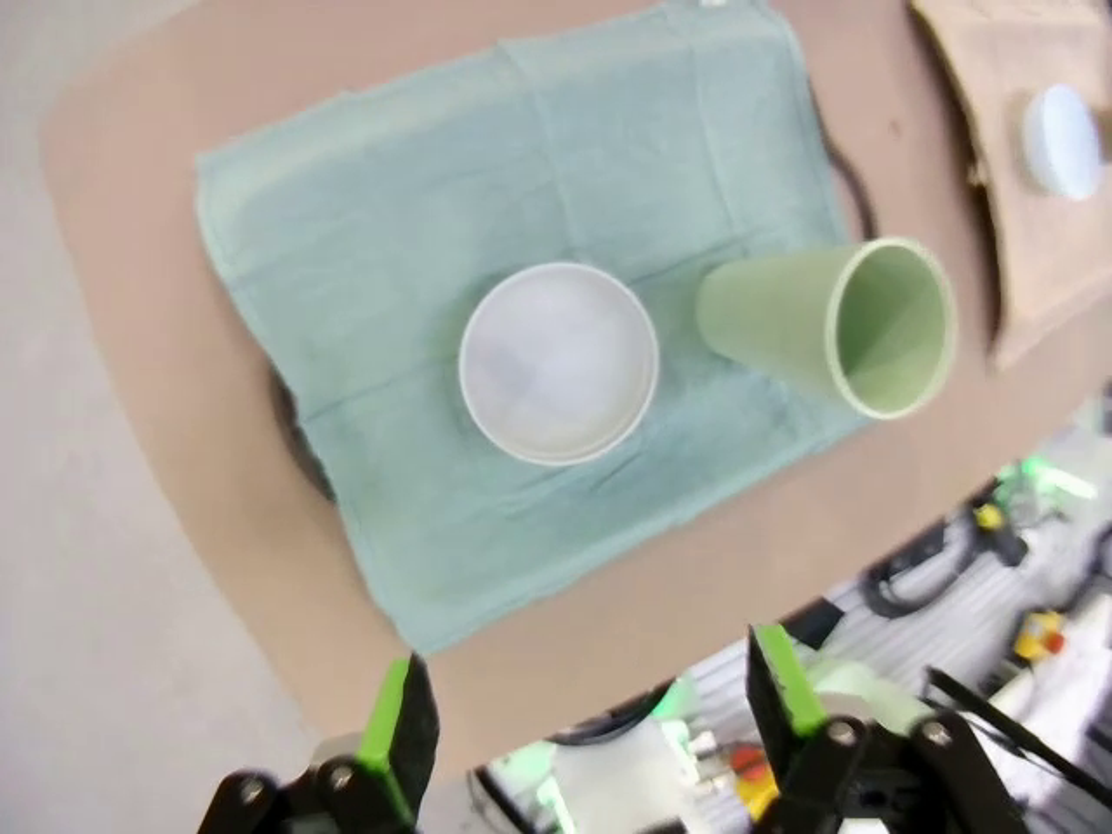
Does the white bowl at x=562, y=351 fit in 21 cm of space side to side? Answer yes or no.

yes

